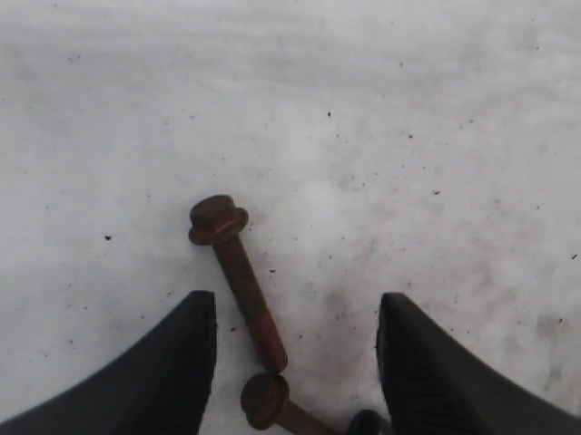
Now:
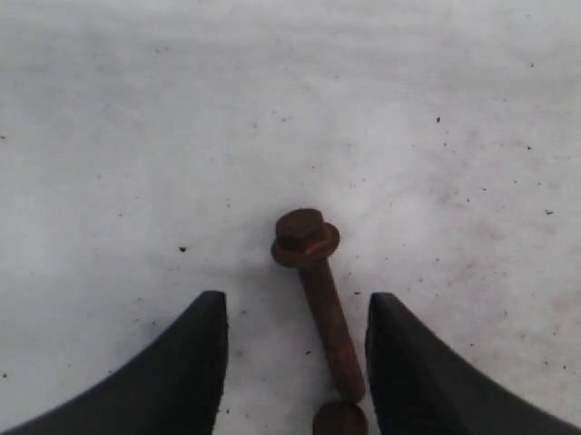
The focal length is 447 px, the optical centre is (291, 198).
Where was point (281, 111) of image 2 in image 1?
[189, 109]
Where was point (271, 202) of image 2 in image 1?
[187, 191]
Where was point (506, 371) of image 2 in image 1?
hidden
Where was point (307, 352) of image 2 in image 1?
[232, 329]
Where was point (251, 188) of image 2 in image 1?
[168, 179]
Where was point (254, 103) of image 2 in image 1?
[164, 103]
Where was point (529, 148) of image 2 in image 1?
[411, 136]
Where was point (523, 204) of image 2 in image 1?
[412, 185]
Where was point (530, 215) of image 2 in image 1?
[420, 195]
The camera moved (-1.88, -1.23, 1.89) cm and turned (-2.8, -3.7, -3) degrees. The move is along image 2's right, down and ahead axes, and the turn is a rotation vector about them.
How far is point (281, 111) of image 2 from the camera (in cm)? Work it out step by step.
Same point in image 1: (189, 109)
Lens distortion: small
Corrected for the turn = (189, 109) rotated by (2.8, 3.7, 3) degrees = (223, 83)
Parallax in x = 223 − 281 = -58 px
Pixels from centre = 223 − 291 = -68 px
Depth = (focal length × move right − pixels from centre × move ahead) ÷ parallax = (447 × (-1.88) − (-68) × 1.89) ÷ (-58) = (-840.36 − (-128.52)) ÷ (-58) = -711.84 ÷ (-58) = 12.3 cm
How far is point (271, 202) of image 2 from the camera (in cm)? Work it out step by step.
Same point in image 1: (187, 191)
Lens distortion: small
Corrected for the turn = (187, 191) rotated by (2.8, 3.7, 3) degrees = (218, 165)
Parallax in x = 218 − 271 = -53 px
Pixels from centre = 218 − 291 = -73 px
Depth = (focal length × move right − pixels from centre × move ahead) ÷ parallax = (447 × (-1.88) − (-73) × 1.89) ÷ (-53) = (-840.36 − (-137.97)) ÷ (-53) = -702.39 ÷ (-53) = 13.3 cm
